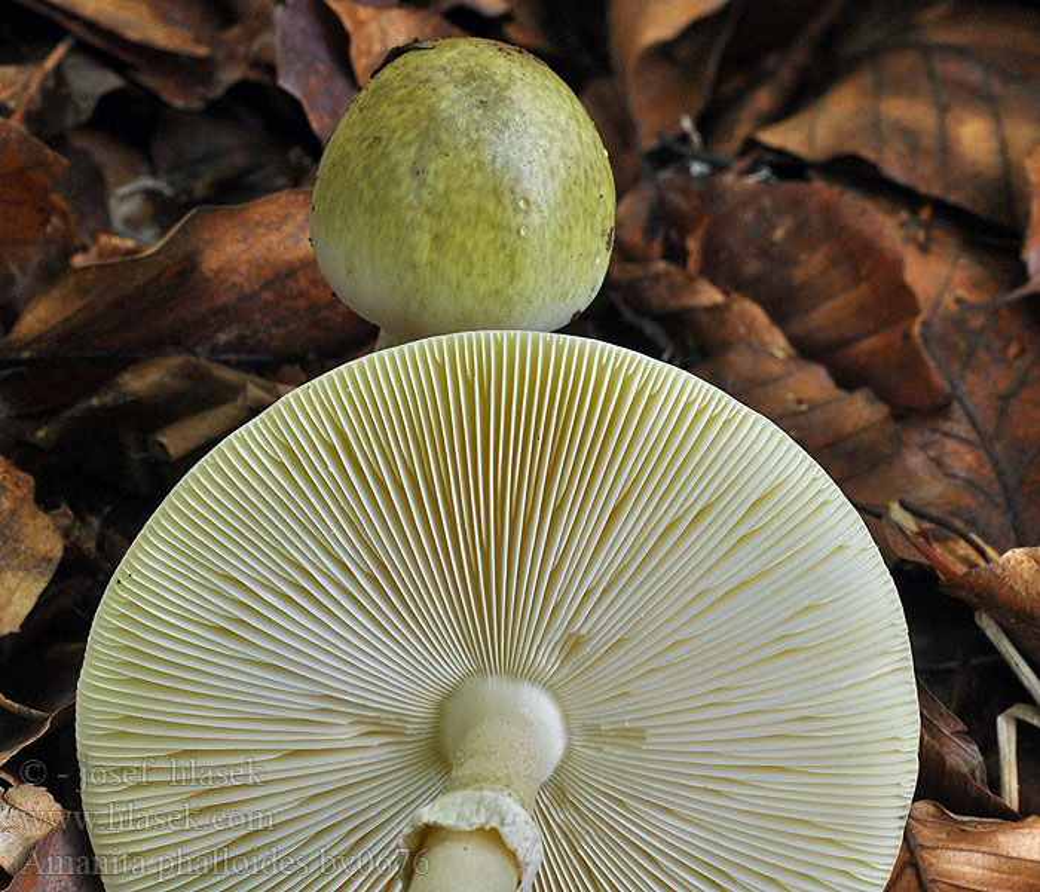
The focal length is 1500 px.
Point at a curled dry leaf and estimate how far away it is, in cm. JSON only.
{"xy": [808, 275], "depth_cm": 23.1}
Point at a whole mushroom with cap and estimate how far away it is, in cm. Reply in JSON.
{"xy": [462, 195], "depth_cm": 17.0}
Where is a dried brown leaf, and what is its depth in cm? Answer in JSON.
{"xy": [155, 415], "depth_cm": 20.7}
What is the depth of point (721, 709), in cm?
16.5
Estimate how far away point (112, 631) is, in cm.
16.4
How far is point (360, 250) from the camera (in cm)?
17.4
